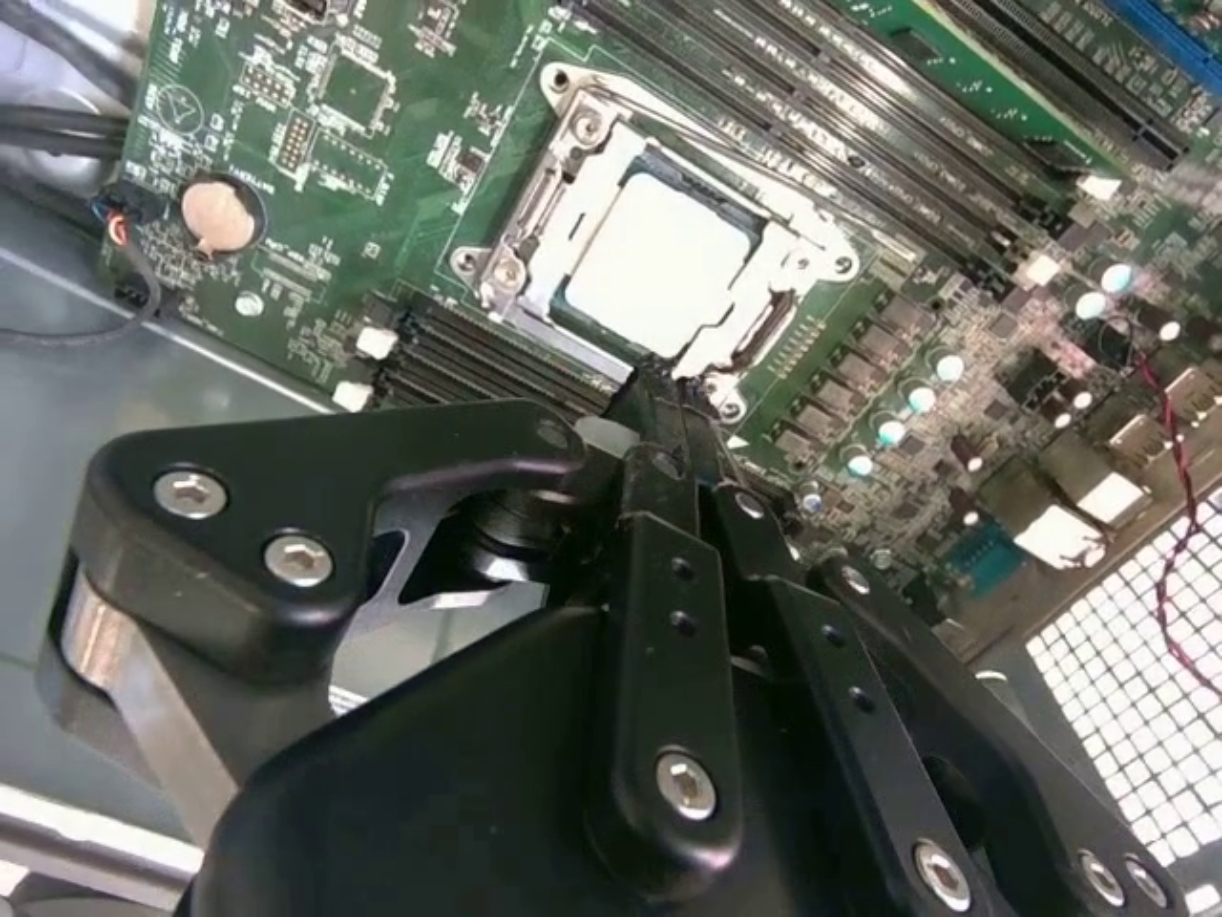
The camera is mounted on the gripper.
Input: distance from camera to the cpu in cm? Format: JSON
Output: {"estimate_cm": 21.1}
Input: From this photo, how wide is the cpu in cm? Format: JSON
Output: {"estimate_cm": 4.3}
